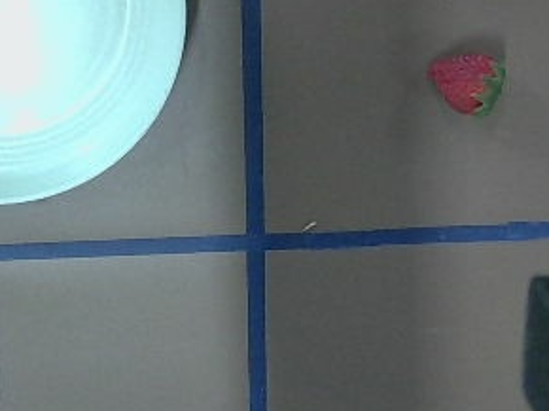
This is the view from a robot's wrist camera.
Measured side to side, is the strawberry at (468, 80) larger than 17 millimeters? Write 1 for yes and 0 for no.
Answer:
1
